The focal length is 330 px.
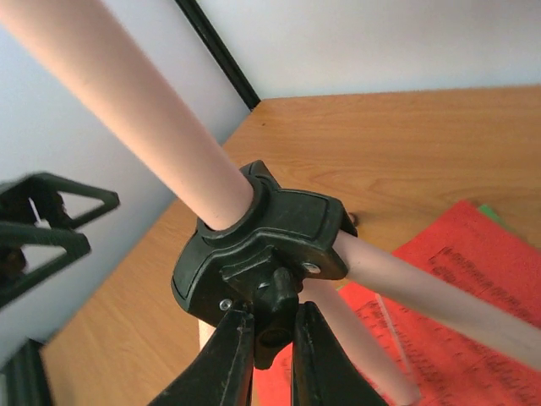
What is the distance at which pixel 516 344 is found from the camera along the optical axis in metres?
0.110

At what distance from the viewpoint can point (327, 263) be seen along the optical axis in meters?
0.090

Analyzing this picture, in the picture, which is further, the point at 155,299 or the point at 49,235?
the point at 155,299

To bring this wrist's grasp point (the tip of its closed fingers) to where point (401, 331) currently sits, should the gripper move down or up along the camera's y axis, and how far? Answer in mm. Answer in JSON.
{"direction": "down", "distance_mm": 90}

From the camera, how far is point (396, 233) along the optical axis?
38.1cm

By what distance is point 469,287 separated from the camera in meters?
0.303

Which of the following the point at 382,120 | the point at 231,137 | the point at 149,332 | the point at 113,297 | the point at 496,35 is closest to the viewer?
the point at 496,35

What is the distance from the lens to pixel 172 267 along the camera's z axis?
0.562 meters

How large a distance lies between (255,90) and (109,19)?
800 mm

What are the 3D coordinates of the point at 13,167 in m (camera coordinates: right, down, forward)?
(-0.466, -0.061, 0.593)

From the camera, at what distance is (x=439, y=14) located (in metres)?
0.429

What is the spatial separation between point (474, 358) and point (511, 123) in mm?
287

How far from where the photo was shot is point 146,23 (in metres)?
0.687

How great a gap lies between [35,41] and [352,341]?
0.162 m

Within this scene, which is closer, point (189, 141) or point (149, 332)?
point (189, 141)

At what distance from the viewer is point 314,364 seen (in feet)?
0.216

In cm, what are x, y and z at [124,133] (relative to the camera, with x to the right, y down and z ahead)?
(-3.4, -1.6, 7.8)

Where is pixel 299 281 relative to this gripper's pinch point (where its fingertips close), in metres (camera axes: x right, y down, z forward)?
(0.008, -0.008, 0.007)

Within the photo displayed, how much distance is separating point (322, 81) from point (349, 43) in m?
0.117

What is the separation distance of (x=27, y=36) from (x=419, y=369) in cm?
33.2

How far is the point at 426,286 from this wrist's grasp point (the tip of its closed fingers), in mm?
46

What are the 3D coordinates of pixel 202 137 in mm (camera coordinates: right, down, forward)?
(-18, -17, 87)

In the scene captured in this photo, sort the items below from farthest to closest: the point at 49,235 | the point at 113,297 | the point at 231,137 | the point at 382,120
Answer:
the point at 231,137
the point at 113,297
the point at 382,120
the point at 49,235

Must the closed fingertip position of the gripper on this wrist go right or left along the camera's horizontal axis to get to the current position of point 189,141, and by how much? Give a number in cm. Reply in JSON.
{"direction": "left", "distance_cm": 2.2}

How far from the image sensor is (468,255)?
32.0 centimetres

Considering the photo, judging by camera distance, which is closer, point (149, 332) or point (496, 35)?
point (496, 35)
